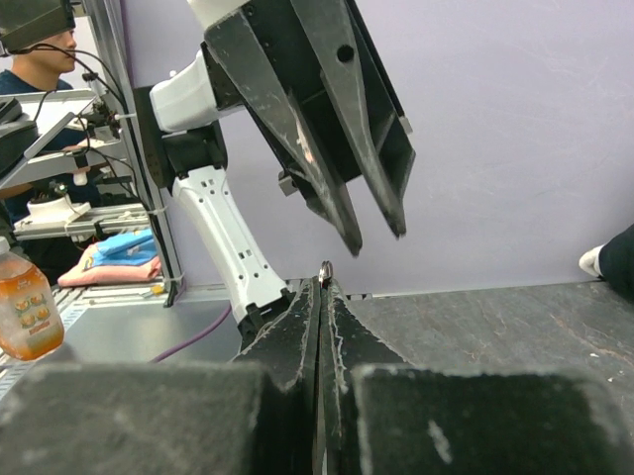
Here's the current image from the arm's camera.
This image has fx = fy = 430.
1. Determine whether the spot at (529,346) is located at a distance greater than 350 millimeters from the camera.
yes
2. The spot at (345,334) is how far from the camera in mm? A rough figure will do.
92 millimeters
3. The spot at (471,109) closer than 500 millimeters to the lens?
no
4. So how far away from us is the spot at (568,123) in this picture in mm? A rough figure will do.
706 millimeters
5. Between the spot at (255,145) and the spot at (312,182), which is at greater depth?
the spot at (255,145)
